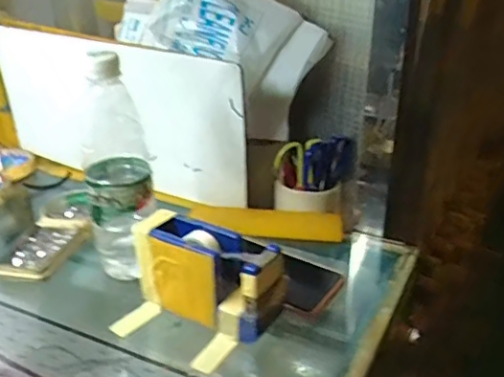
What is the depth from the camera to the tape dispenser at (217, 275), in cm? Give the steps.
Edges: (134, 244), (285, 293)
Actual span parallel to the image plane ≈ 14.2 cm
Apparent span = √((285 − 134)² + (293 − 244)²) = 159 px
Focal length ≈ 530 px
Depth = focal length × actual span / apparent span = 530 × 14.2 / 159 = 47.3 cm
